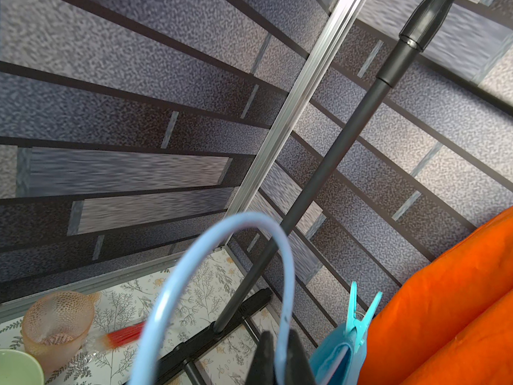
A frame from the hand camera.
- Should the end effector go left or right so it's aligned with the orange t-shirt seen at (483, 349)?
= right
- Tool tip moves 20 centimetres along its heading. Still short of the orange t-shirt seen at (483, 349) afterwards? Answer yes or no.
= No.
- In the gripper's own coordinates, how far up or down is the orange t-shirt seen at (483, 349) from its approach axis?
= 18.9 centimetres down.
